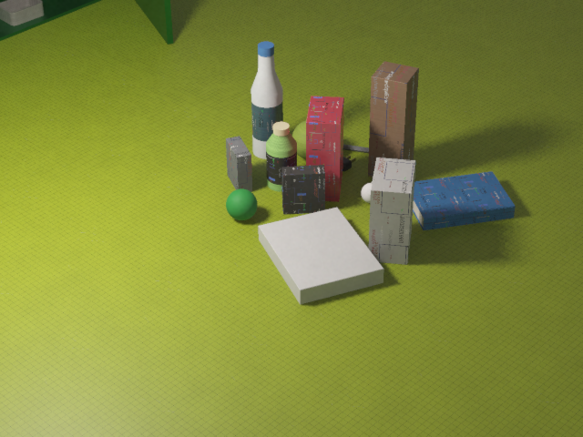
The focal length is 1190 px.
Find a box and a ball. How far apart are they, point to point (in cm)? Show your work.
Box: pixel (239, 164), depth ≈ 217.2 cm
Ball: pixel (241, 204), depth ≈ 210.5 cm
Gap in the image plane ≈ 7.4 cm
Depth gap = 217.2 − 210.5 = 6.7 cm
Distance = √(gap in the image plane² + depth gap²) = √(7.4² + 6.7²) = 10.0 cm
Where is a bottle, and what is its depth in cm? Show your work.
Position in the image: (280, 154)
Edge pixels: (281, 122), (281, 191)
Span in pixels = 191 − 122 = 69 px
Real span ≈ 13.3 cm
Depth = focal length × real span ÷ span in pixels = 1190 × 13.3 ÷ 69 = 229.4 cm
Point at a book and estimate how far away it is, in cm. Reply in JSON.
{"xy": [461, 201], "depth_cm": 214.0}
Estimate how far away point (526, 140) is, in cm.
235.8
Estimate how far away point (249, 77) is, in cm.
257.9
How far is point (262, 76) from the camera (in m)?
2.220
